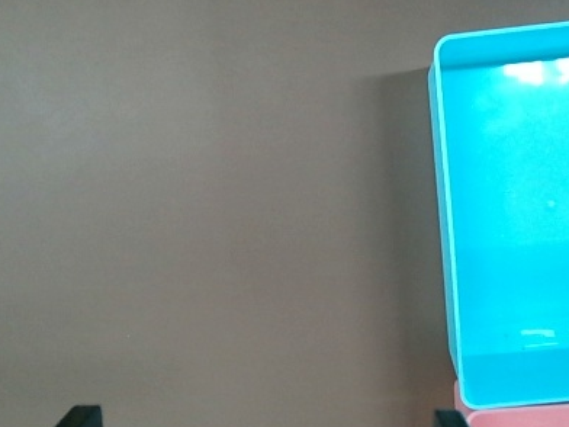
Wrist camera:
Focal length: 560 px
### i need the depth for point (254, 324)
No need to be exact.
It's 0.58 metres away.

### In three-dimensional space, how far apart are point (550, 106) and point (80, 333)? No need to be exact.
0.53 metres

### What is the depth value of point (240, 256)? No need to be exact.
Depth: 0.58 metres.

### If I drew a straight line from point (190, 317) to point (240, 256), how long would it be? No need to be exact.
0.08 metres

